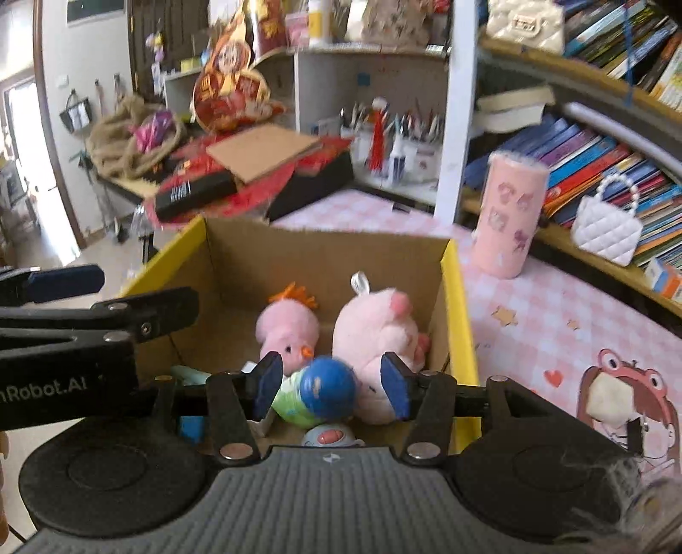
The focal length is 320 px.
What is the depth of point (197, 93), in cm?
70.1
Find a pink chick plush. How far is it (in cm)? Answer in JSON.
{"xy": [288, 326], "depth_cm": 27.2}
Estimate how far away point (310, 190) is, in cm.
57.6
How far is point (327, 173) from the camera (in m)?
0.597
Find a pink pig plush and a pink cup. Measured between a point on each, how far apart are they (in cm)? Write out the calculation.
Pink pig plush: pixel (379, 328), depth ≈ 23.8 cm
Pink cup: pixel (510, 214), depth ≈ 35.3 cm
Offset in the image plane ≈ 22.7 cm
Depth offset = 35.3 - 23.8 = 11.5 cm
Straight-line distance = sqrt(offset in the image plane^2 + depth offset^2) = sqrt(22.7^2 + 11.5^2) = 25.4 cm
